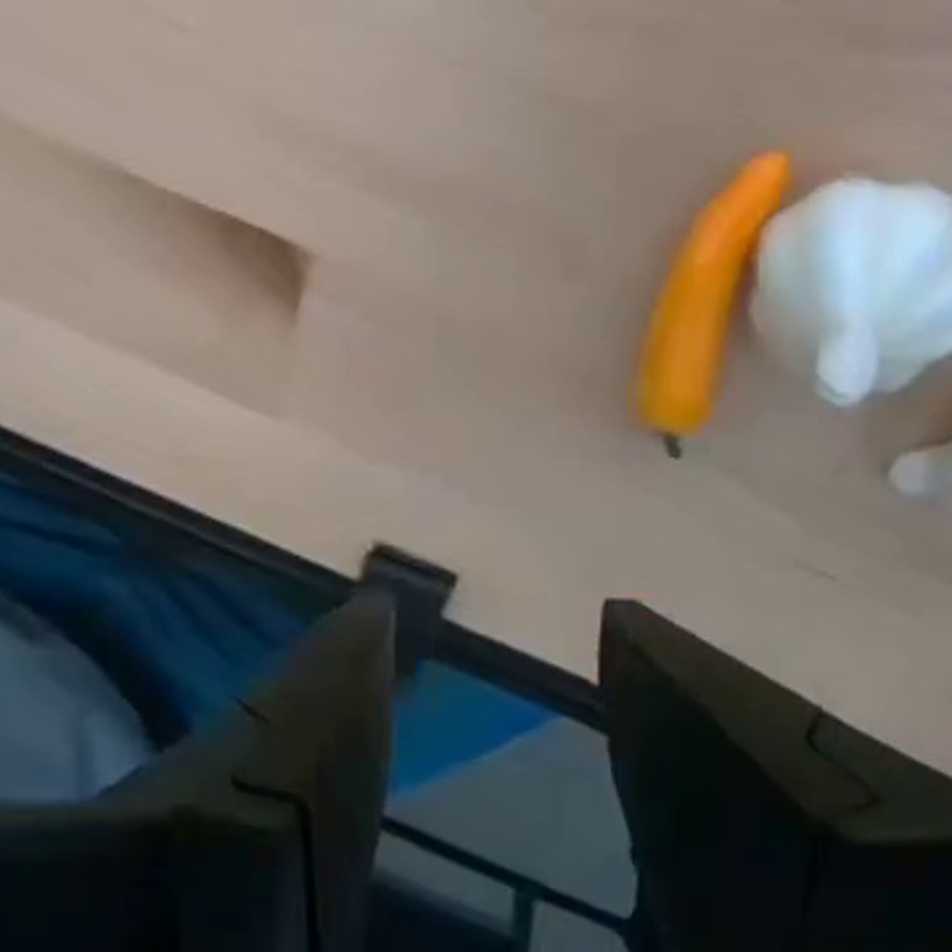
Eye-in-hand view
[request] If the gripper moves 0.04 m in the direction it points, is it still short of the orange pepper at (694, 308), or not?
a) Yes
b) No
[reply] a) Yes
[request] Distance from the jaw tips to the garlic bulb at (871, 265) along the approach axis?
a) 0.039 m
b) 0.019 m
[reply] a) 0.039 m
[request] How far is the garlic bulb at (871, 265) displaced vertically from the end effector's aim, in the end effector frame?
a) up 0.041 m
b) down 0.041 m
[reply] a) up 0.041 m
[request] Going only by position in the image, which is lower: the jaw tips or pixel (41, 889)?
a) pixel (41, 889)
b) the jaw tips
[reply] a) pixel (41, 889)
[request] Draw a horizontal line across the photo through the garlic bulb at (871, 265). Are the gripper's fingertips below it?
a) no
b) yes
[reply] b) yes
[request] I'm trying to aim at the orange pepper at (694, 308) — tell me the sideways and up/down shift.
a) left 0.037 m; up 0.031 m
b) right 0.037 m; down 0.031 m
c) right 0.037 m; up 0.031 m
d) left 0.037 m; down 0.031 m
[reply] c) right 0.037 m; up 0.031 m
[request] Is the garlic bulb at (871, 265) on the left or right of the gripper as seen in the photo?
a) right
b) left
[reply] a) right
